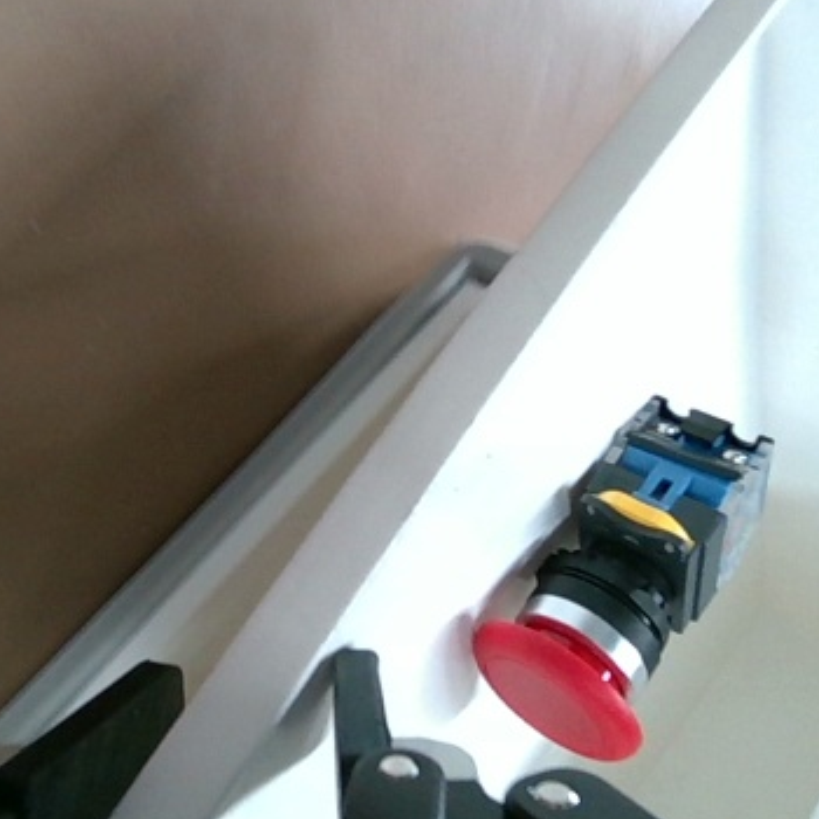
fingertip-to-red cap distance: 7 cm.
